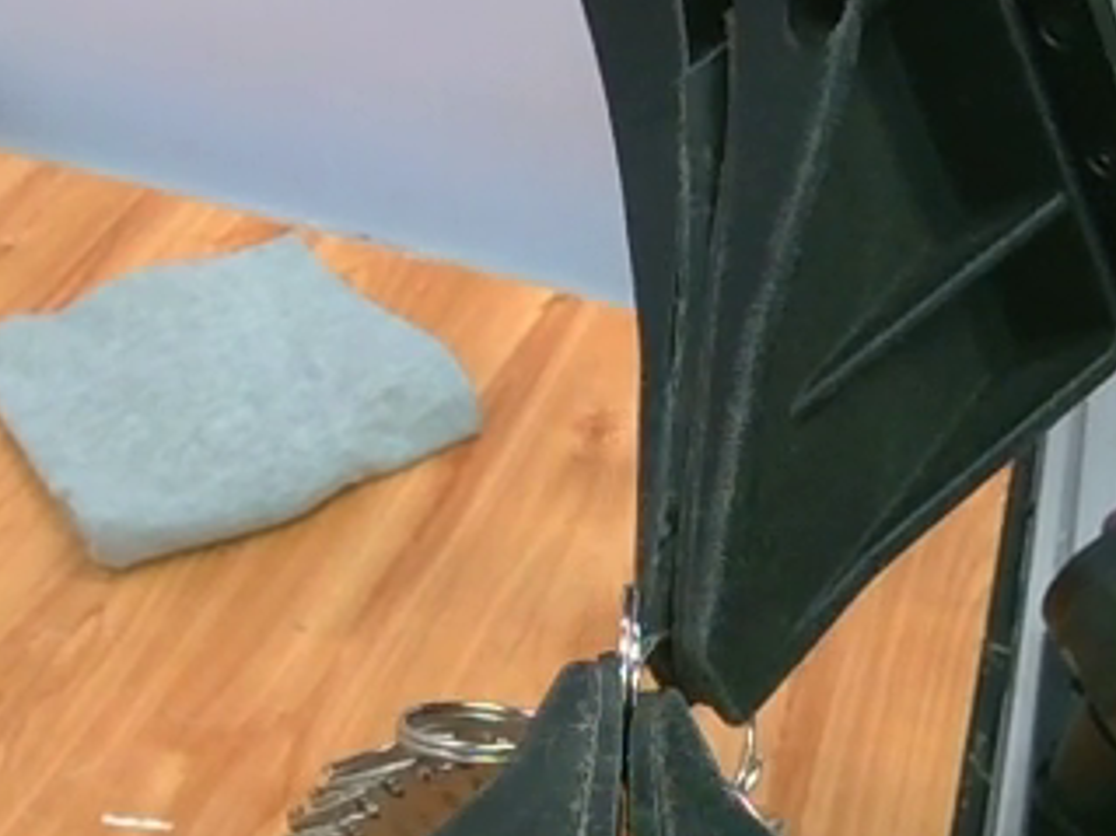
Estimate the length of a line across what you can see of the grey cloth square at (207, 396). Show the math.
True span ≈ 18.8 cm
Endpoints: (33, 461), (408, 323)
Span in the image = √((408 − 33)² + (461 − 323)²) = 400 px
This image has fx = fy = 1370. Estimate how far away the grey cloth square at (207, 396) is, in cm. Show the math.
Distance = focal length × true span ÷ span in the image = 1370 × 18.8 ÷ 400 = 64.4 cm
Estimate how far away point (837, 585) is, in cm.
16.7
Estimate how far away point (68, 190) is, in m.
0.785
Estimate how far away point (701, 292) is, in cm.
16.4
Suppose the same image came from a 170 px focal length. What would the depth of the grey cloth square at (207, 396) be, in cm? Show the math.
Distance = focal length × true span ÷ span in the image = 170 × 18.8 ÷ 400 = 8.0 cm
